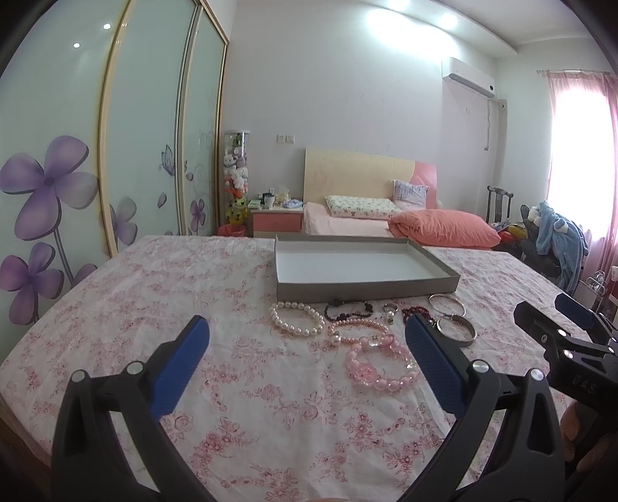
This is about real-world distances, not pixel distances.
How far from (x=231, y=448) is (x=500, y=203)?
3.08m

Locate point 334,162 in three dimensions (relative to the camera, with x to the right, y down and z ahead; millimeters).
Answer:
(262, -879, 2216)

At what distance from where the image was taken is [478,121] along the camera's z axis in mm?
2124

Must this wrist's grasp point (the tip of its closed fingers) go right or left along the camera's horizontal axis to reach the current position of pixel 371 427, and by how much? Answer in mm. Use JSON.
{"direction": "right", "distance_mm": 55}

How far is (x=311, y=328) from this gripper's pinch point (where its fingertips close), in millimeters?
171

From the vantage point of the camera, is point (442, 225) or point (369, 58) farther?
point (369, 58)

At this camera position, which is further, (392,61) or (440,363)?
(392,61)

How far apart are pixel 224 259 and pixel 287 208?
67.14 inches

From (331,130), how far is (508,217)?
231.4cm

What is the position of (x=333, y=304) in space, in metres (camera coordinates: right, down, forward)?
(0.036, 0.077, 0.339)

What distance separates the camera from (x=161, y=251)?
466 mm

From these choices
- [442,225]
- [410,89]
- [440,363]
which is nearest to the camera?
[440,363]

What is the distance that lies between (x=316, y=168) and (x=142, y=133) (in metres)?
1.64

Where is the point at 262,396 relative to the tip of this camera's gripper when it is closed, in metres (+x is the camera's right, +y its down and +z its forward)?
(-0.042, 0.100, 0.059)

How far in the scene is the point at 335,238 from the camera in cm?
52.8

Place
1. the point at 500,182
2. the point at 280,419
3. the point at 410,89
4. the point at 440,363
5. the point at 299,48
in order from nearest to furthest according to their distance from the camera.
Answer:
the point at 440,363 < the point at 280,419 < the point at 299,48 < the point at 410,89 < the point at 500,182

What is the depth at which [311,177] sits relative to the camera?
2.25 m

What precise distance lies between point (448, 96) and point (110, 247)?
3.35 metres

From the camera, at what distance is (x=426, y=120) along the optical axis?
2.13 m

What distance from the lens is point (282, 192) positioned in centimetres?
222.6

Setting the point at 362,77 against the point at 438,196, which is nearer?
the point at 362,77

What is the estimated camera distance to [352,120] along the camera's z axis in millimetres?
2121

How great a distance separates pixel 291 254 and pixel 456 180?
9.281ft

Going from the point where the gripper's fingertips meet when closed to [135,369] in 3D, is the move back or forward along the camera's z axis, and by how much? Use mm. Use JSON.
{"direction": "back", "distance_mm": 72}

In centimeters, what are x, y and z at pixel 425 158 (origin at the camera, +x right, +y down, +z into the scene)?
(133.0, -106.4, 230.6)

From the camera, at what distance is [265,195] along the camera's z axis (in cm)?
217.7

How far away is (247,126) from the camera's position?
2070mm
